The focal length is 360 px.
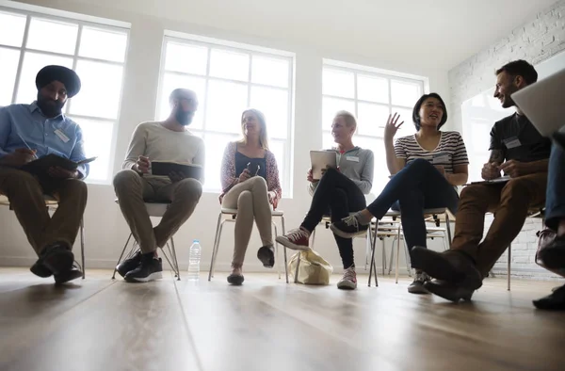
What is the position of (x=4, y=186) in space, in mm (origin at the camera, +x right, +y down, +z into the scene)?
(-1205, 6, 1562)

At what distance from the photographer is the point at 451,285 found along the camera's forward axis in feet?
3.50

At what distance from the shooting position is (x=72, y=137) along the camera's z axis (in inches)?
81.6

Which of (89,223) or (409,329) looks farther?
(89,223)

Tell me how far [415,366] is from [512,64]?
186cm

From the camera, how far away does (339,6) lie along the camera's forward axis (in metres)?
3.82

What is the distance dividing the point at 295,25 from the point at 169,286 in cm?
359

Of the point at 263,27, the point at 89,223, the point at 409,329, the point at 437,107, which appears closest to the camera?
the point at 409,329

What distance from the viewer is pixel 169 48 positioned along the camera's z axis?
420 cm

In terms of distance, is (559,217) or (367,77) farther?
(367,77)

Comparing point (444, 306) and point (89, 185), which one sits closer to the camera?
point (444, 306)

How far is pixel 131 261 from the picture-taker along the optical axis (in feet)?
5.86

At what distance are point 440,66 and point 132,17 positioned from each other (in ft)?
13.0

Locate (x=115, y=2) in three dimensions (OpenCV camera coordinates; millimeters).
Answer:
(-1783, -1953, 3848)

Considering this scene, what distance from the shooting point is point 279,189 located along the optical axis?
7.70 feet

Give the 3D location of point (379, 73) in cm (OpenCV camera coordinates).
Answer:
(133, -153, 494)

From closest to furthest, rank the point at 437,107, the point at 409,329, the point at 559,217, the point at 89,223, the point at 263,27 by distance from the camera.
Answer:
the point at 409,329 < the point at 559,217 < the point at 437,107 < the point at 89,223 < the point at 263,27

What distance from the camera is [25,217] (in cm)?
153

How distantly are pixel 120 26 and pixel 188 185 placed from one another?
121 inches

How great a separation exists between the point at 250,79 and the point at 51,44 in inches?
85.4

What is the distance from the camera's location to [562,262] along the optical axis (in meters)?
0.86

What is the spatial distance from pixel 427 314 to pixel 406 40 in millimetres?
4293

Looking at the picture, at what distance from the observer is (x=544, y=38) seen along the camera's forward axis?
3.71m
